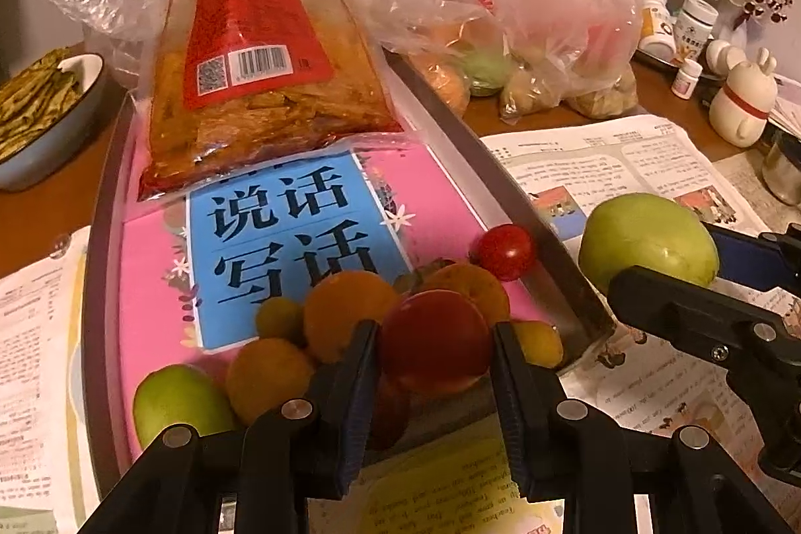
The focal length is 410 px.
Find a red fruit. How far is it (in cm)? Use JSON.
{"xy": [504, 249], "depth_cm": 19.4}
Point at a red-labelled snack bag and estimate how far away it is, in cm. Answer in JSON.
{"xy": [262, 71], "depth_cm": 21.2}
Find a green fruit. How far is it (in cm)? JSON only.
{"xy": [640, 228], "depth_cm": 11.4}
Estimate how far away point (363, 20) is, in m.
0.276
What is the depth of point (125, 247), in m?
0.190
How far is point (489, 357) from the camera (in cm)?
11.0
